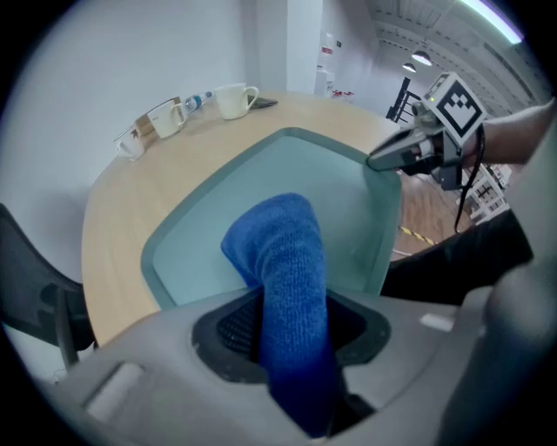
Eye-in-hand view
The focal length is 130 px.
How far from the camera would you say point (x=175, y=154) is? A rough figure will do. Close to 23 cm.
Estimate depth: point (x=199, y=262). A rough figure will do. Point (x=199, y=262) sits about 13 cm away.
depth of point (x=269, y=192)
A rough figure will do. Estimated at 17 cm.
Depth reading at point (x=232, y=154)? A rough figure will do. 22 cm from the camera.
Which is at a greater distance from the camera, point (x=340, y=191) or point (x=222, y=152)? The more distant is point (x=222, y=152).
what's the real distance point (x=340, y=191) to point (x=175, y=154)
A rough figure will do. 35 cm
